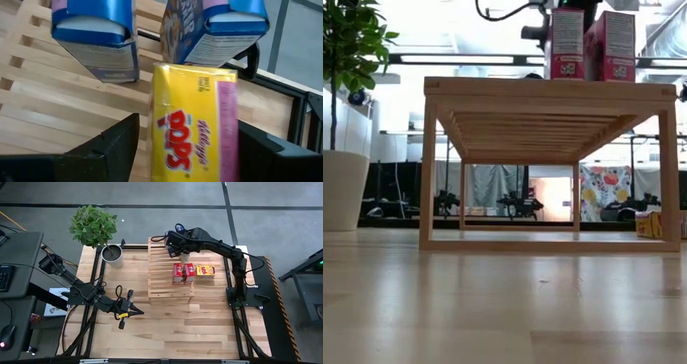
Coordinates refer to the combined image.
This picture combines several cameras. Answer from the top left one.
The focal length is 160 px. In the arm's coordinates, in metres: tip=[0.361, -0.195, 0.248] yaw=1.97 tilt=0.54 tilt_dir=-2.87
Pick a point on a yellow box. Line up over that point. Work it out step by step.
Yellow box: pixel (194, 119)
Spot straight below the gripper: (179, 119)
Gap right in the picture ~ 0.001 m
Gap up in the picture ~ 0.001 m
Picture right, in the arm's axes = (cos(yaw), sin(yaw)) = (cos(1.97), sin(1.97)) = (-0.389, 0.921)
Picture up, in the arm's axes = (-sin(yaw), cos(yaw)) = (-0.921, -0.389)
Move = gap right * picture right + gap up * picture up = 0.001 * (-0.389, 0.921) + 0.001 * (-0.921, -0.389) = (-0.001, 0.001) m
New position = tip + move = (0.361, -0.195) + (-0.001, 0.001) = (0.360, -0.194) m
Distance to move = sqrt((-0.001)**2 + 0.001**2) = 0.001 m
Lined up already (within 0.02 m)? 0.001 < 0.02, so yes
